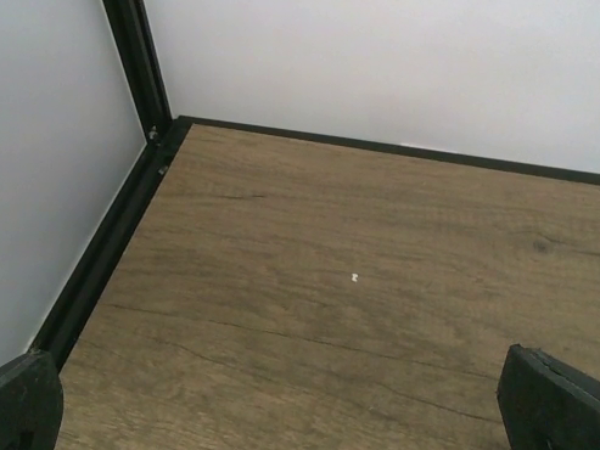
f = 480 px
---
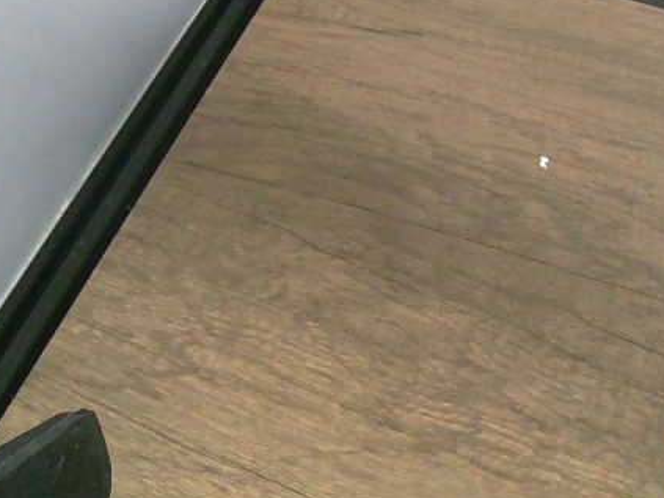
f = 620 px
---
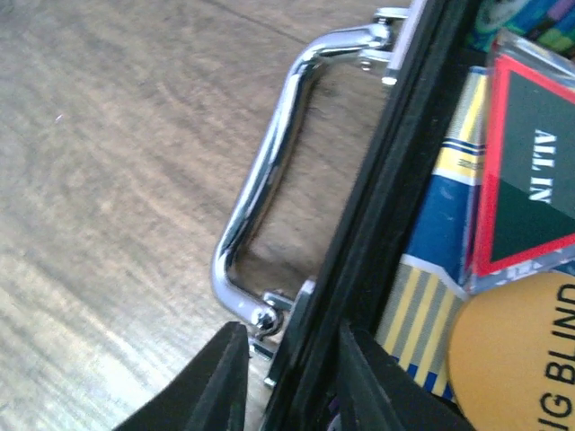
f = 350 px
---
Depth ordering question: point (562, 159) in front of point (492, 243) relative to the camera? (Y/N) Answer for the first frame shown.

N

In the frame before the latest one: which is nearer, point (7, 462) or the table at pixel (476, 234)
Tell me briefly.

Point (7, 462) is closer.

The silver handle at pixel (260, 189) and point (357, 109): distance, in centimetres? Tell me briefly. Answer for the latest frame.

Approximately 4.7 centimeters.

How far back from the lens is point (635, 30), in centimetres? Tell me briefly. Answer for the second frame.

40.8 centimeters, roughly.

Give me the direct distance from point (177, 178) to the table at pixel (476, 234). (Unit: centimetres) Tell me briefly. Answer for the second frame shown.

It comes to 17.5 centimeters.

